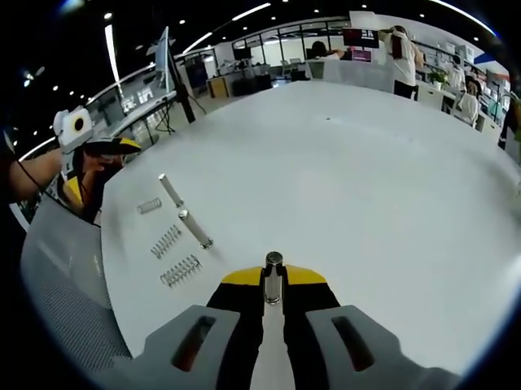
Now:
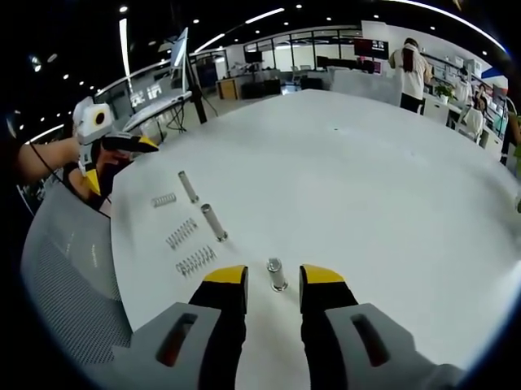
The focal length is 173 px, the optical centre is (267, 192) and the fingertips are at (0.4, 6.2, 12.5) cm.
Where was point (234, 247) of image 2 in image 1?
[220, 254]
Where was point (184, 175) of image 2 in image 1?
[166, 180]
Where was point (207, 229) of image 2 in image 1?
[191, 236]
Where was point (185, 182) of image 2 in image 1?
[167, 186]
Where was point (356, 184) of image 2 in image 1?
[352, 176]
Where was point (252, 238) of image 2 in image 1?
[239, 243]
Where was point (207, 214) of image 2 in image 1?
[185, 222]
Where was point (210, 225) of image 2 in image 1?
[192, 232]
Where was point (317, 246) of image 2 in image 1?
[311, 247]
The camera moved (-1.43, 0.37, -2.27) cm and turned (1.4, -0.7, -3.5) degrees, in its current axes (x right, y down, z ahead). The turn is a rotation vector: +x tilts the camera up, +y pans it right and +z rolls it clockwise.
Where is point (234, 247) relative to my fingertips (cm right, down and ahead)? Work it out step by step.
Same point in image 1: (220, 254)
Lens distortion: too large to triangulate
Depth: about 20.3 cm
Right of the camera: about -4.0 cm
Down from the camera: about 6.8 cm
From the fingertips = (right, down, depth) - fingertips = (-4.0, 6.8, 20.3) - (0.4, 6.2, 12.5) = (-4.4, 0.6, 7.8) cm
Would closing now pinch that exact spot? no
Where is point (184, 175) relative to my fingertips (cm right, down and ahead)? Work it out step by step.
Same point in image 1: (166, 180)
Lens distortion: too large to triangulate
Depth: about 24.1 cm
Right of the camera: about -12.7 cm
Down from the camera: about -2.6 cm
From the fingertips = (right, down, depth) - fingertips = (-12.7, -2.6, 24.1) - (0.4, 6.2, 12.5) = (-13.1, -8.8, 11.6) cm
Would closing now pinch that exact spot? no
